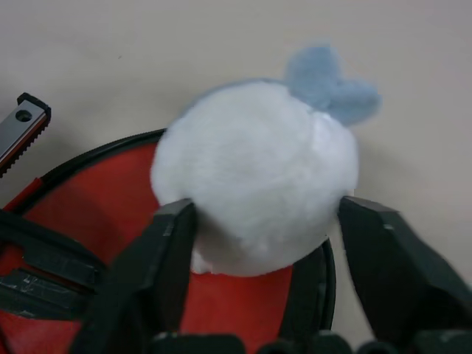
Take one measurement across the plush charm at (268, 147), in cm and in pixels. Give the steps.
Physical span ≈ 6.5 cm
Opposite edges: (236, 82), (317, 247)
Apparent span = √((317 - 236)² + (247 - 82)²) = 184 px
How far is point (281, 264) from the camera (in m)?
0.102
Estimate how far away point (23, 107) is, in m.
0.121
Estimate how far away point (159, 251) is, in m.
0.067
